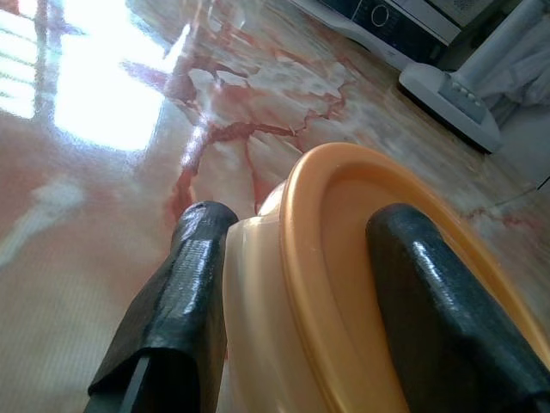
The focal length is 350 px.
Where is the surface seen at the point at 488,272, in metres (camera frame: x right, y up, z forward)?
(0.083, -0.026, 0.137)

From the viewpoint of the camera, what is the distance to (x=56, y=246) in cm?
12.1

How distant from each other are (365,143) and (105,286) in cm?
29.0

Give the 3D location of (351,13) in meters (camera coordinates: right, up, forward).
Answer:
(0.177, 0.468, 0.845)

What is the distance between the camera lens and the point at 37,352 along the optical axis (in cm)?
9.7

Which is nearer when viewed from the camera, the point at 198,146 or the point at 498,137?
the point at 198,146

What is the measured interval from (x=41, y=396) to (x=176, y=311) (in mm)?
62

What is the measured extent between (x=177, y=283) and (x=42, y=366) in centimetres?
6.2

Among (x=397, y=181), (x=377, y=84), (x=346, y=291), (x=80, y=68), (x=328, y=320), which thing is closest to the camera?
(x=328, y=320)

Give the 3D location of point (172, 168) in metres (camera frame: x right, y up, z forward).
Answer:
(-0.054, 0.019, 0.179)

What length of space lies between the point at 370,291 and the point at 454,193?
34.2 centimetres

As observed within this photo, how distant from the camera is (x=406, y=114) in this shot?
54.3cm

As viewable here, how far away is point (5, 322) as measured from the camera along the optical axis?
0.10 m

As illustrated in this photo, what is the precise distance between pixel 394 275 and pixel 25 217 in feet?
0.41

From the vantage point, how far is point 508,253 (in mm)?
342

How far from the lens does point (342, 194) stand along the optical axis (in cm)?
11.2

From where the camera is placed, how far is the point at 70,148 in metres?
0.15

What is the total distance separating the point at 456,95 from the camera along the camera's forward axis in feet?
2.01

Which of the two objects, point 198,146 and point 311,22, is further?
point 311,22

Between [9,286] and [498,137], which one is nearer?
[9,286]

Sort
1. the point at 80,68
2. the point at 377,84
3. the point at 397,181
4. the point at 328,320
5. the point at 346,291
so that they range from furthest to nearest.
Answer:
the point at 377,84 → the point at 80,68 → the point at 397,181 → the point at 346,291 → the point at 328,320

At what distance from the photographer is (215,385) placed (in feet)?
0.23

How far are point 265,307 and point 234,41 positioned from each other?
1.158 ft
